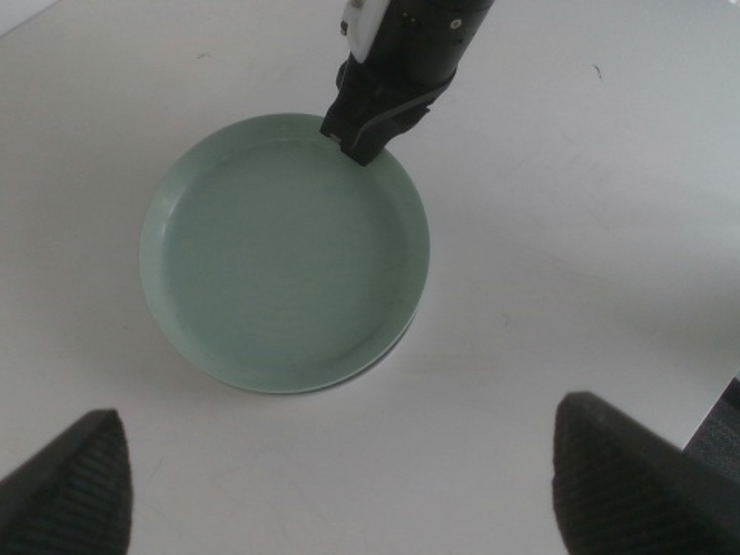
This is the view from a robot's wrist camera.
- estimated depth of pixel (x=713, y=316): 52.3 centimeters
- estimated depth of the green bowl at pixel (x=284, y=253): 44.7 centimeters
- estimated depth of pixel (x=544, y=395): 48.5 centimeters
